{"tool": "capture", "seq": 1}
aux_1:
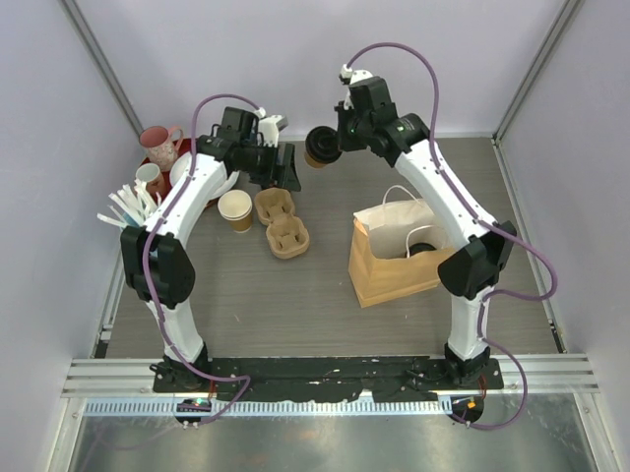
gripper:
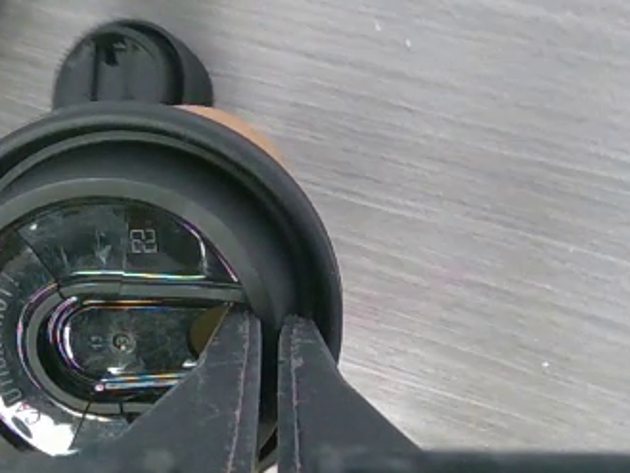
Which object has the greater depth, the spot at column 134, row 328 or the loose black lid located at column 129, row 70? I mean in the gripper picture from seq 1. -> the loose black lid located at column 129, row 70
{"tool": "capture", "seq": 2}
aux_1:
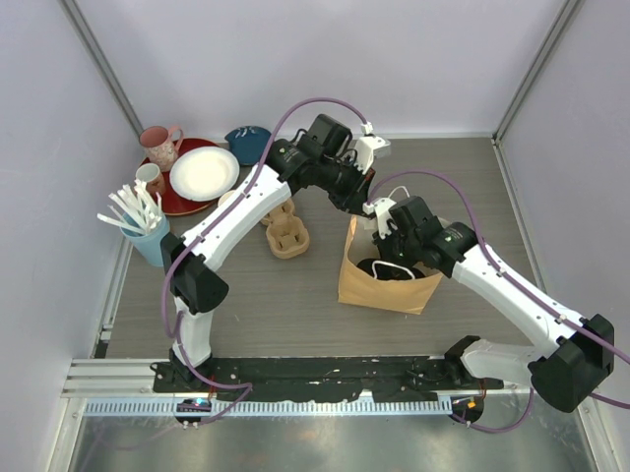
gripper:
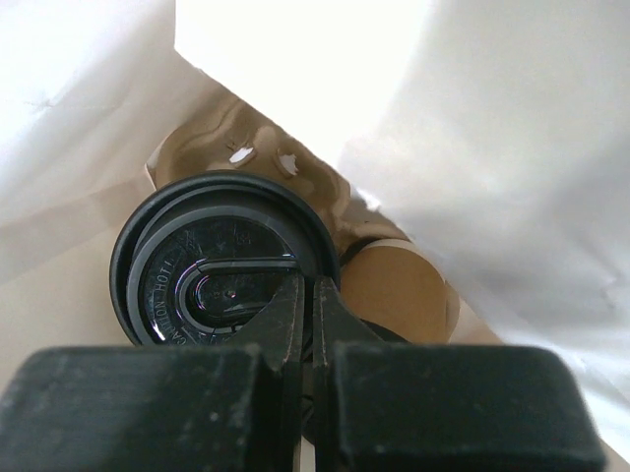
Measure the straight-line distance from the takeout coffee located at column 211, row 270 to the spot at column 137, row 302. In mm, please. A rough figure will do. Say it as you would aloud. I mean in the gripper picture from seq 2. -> thirty-one millimetres
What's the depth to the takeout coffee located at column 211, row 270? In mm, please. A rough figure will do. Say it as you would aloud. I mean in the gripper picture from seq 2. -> one hundred thirty-nine millimetres
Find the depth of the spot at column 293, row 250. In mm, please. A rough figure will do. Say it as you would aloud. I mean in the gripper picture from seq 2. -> one hundred thirty-five millimetres
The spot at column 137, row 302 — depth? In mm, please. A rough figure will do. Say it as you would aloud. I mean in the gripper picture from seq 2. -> one hundred forty-one millimetres
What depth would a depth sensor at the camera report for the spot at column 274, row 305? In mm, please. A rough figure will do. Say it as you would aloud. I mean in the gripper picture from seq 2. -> one hundred four millimetres
